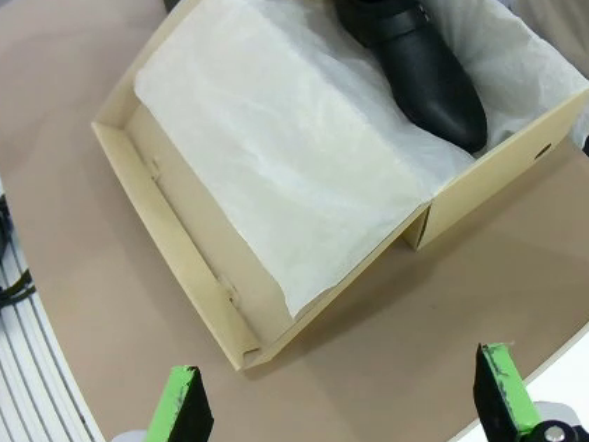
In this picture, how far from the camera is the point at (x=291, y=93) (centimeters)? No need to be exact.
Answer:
41 centimeters
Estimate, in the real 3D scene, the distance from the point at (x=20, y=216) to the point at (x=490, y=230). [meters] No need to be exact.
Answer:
0.58 meters
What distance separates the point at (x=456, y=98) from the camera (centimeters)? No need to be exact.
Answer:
45 centimeters
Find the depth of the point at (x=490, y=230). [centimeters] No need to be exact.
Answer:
47 centimeters
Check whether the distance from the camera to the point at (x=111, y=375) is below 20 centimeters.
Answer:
no
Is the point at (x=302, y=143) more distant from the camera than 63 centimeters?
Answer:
no
